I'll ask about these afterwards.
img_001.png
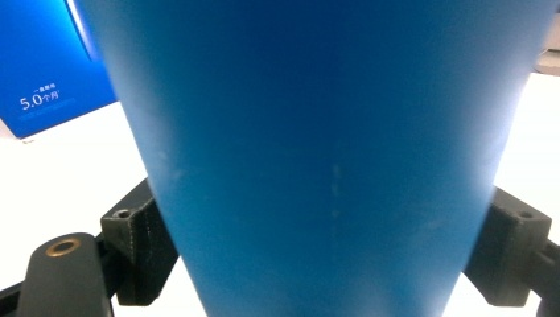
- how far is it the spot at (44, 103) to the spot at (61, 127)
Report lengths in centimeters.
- 2.6 centimeters
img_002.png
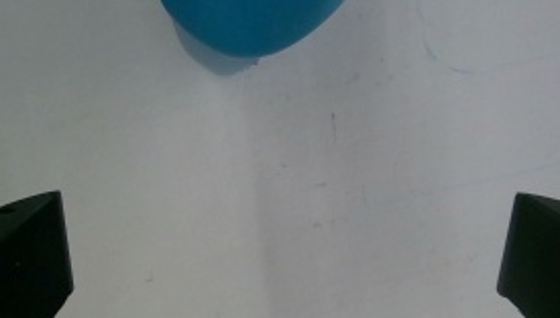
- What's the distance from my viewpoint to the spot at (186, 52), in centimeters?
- 26.4 centimeters
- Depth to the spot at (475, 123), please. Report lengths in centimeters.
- 29.7 centimeters
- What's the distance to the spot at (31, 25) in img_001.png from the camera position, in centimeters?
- 25.6 centimeters
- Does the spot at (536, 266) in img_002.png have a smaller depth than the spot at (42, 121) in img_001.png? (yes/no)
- Yes
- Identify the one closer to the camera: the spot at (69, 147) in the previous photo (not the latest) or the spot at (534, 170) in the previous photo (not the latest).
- The spot at (534, 170) in the previous photo (not the latest)
